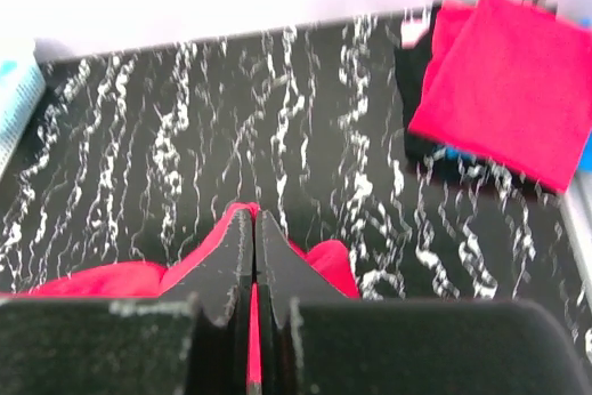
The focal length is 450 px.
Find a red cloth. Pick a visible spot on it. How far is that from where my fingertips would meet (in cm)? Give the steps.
Where the fingertips would meet: at (253, 219), depth ~ 14.9 cm
Red cloth: at (519, 82), depth ~ 58.7 cm
Ahead = object depth - fingertip depth = 58.7 - 14.9 = 43.8 cm
Right of the fingertips ~ 34.7 cm
Down from the fingertips ~ -12.3 cm
Straight-line distance = sqrt(ahead**2 + right**2 + down**2) = sqrt(43.8**2 + 34.7**2 + (-12.3)**2) = 57.2 cm
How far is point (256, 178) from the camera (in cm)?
72.6
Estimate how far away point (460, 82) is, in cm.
59.8
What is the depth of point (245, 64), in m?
0.85
